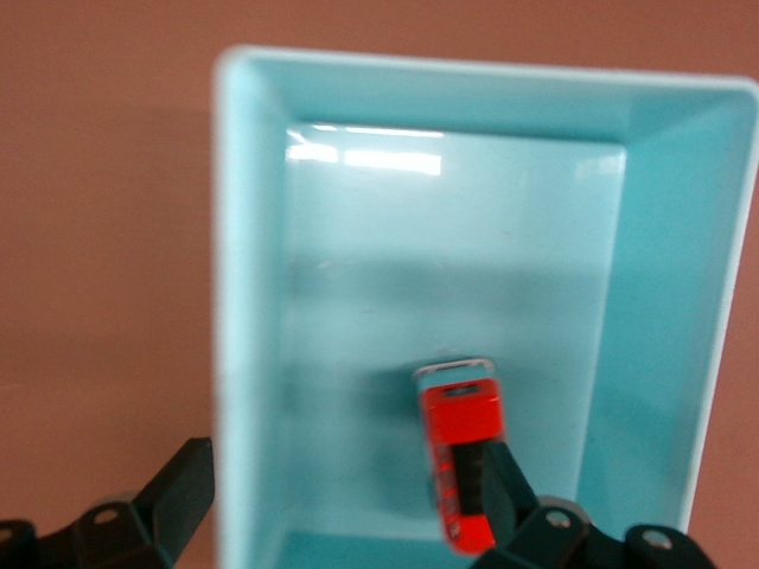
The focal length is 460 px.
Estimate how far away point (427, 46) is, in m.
0.289
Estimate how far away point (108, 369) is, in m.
0.319
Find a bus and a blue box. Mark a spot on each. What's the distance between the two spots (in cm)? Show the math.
Bus: at (460, 456), depth ≈ 26.7 cm
Blue box: at (256, 298), depth ≈ 25.7 cm
Difference across the image ≈ 14.9 cm
Depth difference = 26.7 − 25.7 = 1.0 cm
Distance = √(difference across the image² + depth difference²) = √(14.9² + 1.0²) = 14.9 cm
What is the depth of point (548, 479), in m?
0.334
